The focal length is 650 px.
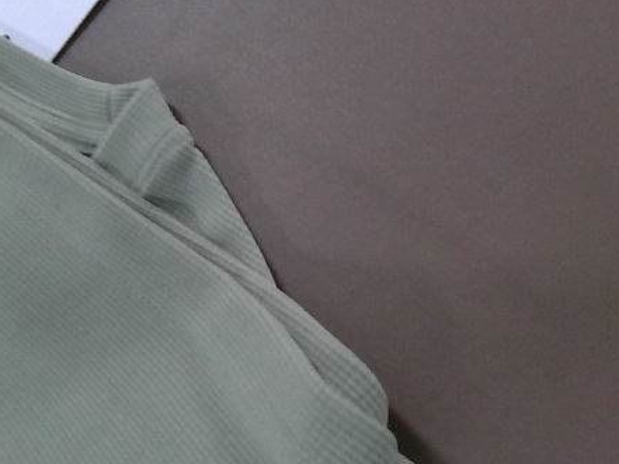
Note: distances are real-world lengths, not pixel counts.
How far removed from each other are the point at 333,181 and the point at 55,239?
97mm

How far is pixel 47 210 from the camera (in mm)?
220

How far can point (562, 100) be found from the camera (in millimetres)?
205

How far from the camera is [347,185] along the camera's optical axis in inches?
8.38

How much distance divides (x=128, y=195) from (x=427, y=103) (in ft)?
0.34

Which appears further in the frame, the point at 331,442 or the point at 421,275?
the point at 421,275

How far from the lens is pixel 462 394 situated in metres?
0.20

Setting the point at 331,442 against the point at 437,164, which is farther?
the point at 437,164

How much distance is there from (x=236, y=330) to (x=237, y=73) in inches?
3.51

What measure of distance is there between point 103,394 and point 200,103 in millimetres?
103

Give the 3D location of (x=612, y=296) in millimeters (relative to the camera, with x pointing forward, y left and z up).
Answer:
(196, -90, -19)

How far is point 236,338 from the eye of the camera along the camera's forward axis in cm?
19.3

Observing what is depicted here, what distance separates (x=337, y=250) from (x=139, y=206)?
6.8cm

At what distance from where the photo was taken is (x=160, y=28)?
0.23 m

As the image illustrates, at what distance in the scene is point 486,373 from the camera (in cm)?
20.0

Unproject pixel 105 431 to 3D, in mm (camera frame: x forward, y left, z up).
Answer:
(205, 64, -63)

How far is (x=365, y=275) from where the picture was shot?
8.21 inches

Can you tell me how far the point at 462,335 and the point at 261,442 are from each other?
69 millimetres

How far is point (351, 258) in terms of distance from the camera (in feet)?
0.69

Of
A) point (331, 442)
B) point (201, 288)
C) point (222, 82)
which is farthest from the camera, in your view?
point (222, 82)

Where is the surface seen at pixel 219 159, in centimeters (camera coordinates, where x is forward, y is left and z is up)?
(22.0, 3.1, 2.5)

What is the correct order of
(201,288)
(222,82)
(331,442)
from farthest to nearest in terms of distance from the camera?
(222,82) → (201,288) → (331,442)

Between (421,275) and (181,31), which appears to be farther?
(181,31)
